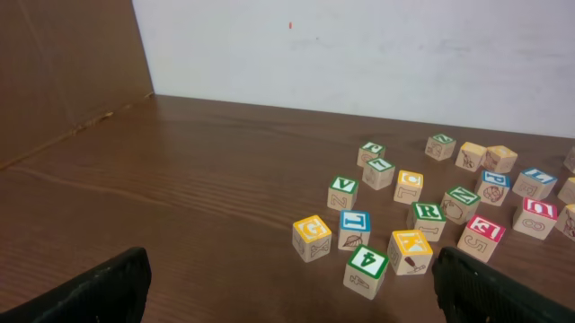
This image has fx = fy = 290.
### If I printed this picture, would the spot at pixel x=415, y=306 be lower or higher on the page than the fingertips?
lower

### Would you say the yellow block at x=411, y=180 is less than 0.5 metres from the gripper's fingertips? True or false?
true

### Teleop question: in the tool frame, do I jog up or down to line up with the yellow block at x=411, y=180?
down

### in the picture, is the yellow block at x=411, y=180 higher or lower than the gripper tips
higher

